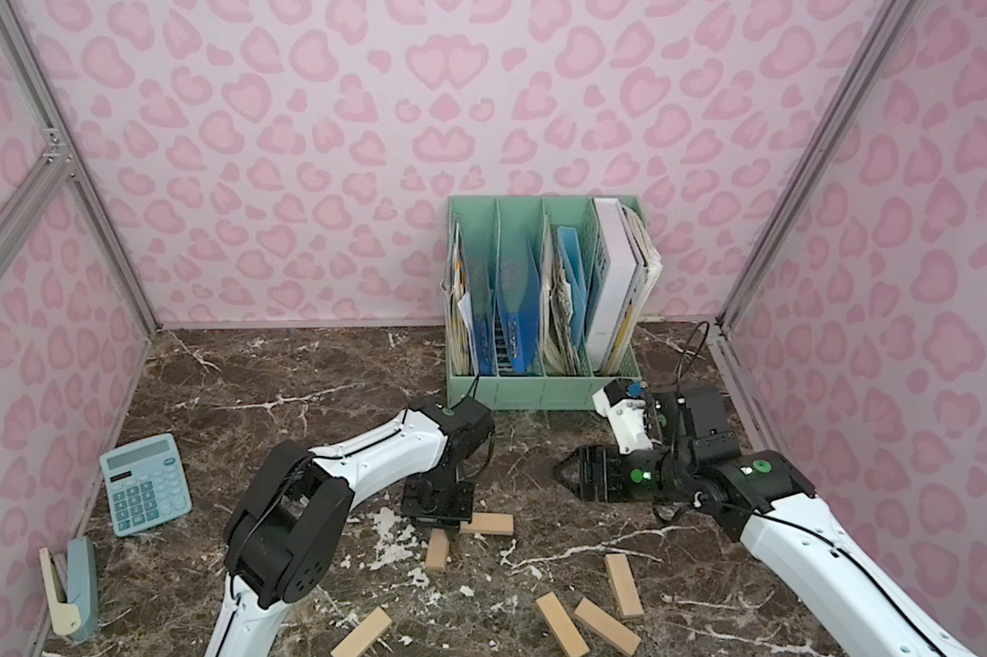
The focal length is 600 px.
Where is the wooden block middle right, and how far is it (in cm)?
(557, 616), 85.3 cm
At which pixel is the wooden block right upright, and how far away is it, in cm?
(624, 585), 88.4 cm
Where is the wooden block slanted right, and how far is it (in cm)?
(594, 616), 85.2 cm
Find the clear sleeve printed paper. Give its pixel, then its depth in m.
(464, 217), 1.066 m
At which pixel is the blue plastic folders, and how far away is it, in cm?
(511, 332), 118.5 cm
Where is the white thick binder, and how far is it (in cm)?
(611, 336), 106.3 cm
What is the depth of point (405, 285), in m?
1.207
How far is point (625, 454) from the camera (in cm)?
71.4
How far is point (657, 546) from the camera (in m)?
0.930
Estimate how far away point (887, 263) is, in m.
0.880
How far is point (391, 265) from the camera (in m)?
1.170
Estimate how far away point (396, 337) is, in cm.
122.3
